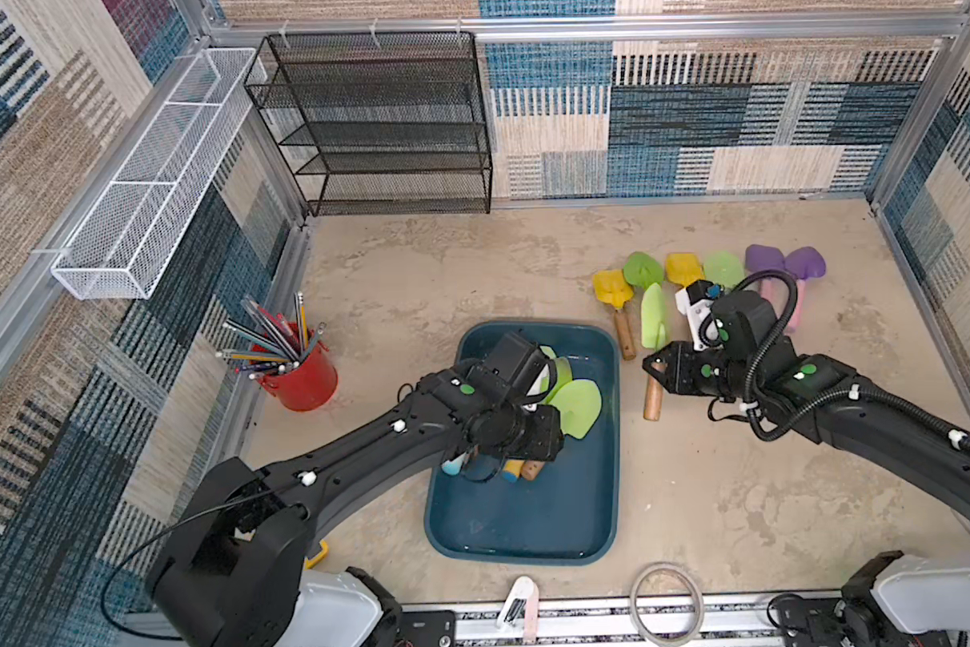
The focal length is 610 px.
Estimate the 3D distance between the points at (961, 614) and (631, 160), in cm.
86.8
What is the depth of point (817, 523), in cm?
84.4
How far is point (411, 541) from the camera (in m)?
0.833
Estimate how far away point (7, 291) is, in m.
0.611
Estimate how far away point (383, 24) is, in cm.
94.4
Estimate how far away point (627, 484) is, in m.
0.886
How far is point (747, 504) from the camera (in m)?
0.860
